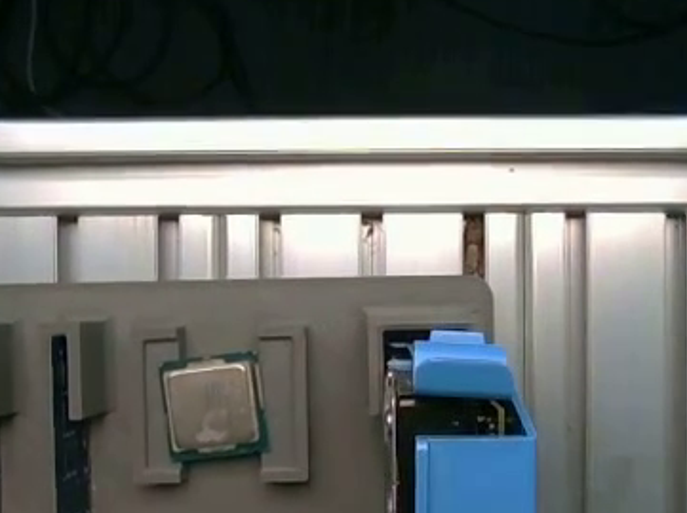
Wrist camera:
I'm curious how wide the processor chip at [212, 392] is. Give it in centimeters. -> 3.4 centimeters.
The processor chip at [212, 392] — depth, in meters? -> 0.275 meters.
